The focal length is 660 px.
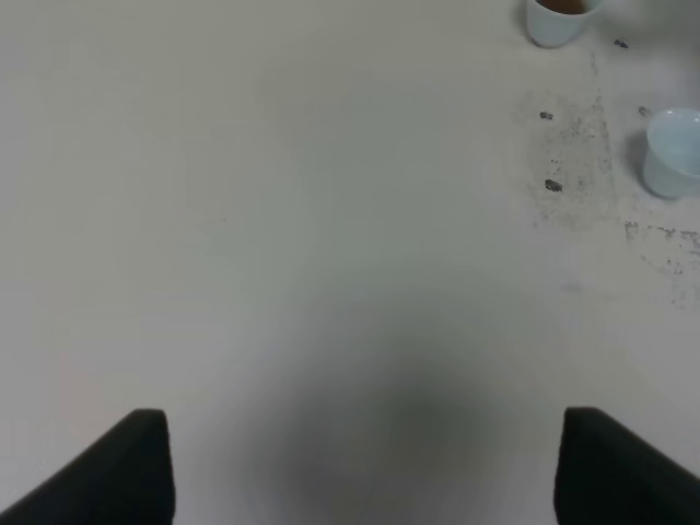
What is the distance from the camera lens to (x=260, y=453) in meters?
0.308

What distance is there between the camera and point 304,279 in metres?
0.360

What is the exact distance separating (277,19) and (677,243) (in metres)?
0.301

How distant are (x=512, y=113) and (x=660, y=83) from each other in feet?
0.377

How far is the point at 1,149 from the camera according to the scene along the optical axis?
1.281 ft

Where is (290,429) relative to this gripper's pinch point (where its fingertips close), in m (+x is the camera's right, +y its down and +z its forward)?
(-0.035, 0.047, 0.191)

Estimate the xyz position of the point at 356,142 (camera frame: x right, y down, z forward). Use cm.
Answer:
(0.0, -7.8, 41.6)

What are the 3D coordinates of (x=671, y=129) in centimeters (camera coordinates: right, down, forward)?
(19.2, -8.4, 40.9)

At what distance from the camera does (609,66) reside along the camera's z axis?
47.1cm

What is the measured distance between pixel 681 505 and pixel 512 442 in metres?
0.242

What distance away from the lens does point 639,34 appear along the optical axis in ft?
1.613

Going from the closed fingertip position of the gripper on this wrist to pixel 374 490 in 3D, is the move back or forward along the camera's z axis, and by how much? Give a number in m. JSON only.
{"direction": "forward", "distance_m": 0.179}

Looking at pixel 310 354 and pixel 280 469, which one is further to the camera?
pixel 310 354

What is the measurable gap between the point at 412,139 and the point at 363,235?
8.2 centimetres

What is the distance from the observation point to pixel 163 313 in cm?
34.2

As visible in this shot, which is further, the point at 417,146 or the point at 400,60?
the point at 400,60

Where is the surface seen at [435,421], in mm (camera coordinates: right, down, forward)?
(39, 75, 322)

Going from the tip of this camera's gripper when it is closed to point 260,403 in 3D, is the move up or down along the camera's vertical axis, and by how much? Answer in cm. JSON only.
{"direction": "down", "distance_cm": 3.6}

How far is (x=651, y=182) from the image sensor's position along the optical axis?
0.410 meters

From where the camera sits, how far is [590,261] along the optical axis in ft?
1.252

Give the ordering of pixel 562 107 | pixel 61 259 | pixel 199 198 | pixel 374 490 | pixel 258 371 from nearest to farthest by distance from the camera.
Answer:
pixel 374 490 → pixel 258 371 → pixel 61 259 → pixel 199 198 → pixel 562 107

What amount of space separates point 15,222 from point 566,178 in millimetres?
321

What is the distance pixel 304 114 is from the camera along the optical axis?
0.425m

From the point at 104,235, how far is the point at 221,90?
126 mm

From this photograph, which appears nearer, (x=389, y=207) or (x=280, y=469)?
(x=280, y=469)

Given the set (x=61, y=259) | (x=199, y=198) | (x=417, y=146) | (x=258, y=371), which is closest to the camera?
(x=258, y=371)

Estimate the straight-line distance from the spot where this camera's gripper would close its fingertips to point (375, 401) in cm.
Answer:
20.5
